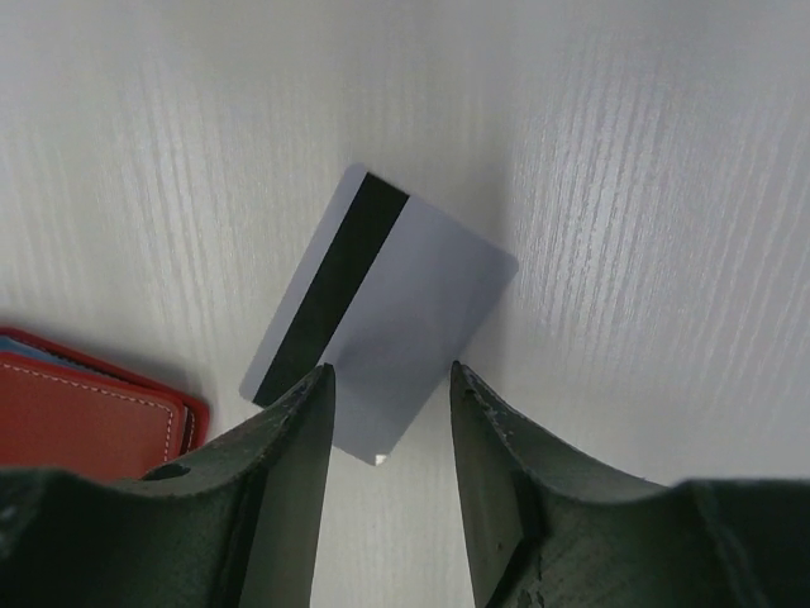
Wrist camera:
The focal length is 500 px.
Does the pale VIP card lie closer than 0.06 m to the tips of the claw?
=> yes
